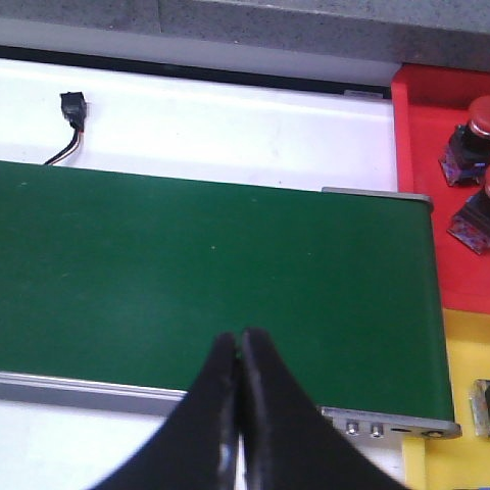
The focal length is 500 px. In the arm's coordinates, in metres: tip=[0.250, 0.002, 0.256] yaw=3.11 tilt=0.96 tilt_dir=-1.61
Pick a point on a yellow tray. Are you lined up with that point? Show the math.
Yellow tray: pixel (485, 344)
Spot straight below the gripper: (249, 486)
Gap right in the picture ≈ 0.174 m
Gap up in the picture ≈ 0.100 m
Picture right, in the arm's axes = (cos(yaw), sin(yaw)) = (cos(3.11), sin(3.11)) = (-1.000, 0.032)
Picture up, in the arm's axes = (-sin(yaw), cos(yaw)) = (-0.032, -1.000)
Move = gap right · picture right + gap up · picture up = 0.174 · (-1.000, 0.032) + 0.100 · (-0.032, -1.000) = (-0.177, -0.094) m
New position = tip + move = (0.250, 0.002) + (-0.177, -0.094) = (0.073, -0.092) m
Length of the move = √((-0.177)² + (-0.094)²) = 0.200 m
Lined up (within 0.02 m)? 0.200 ≥ 0.02, so no
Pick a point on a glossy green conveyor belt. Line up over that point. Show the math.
Glossy green conveyor belt: pixel (70, 273)
Spot straight below the gripper: (249, 486)
Gap right in the picture ≈ -0.111 m
Gap up in the picture ≈ 0.120 m
Picture right, in the arm's axes = (cos(yaw), sin(yaw)) = (cos(3.11), sin(3.11)) = (-1.000, 0.032)
Picture up, in the arm's axes = (-sin(yaw), cos(yaw)) = (-0.032, -1.000)
Move = gap right · picture right + gap up · picture up = -0.111 · (-1.000, 0.032) + 0.120 · (-0.032, -1.000) = (0.107, -0.124) m
New position = tip + move = (0.250, 0.002) + (0.107, -0.124) = (0.357, -0.122) m
Length of the move = √(0.107² + (-0.124)²) = 0.164 m
Lined up before moving (within 0.02 m)? 0.164 ≥ 0.02, so no
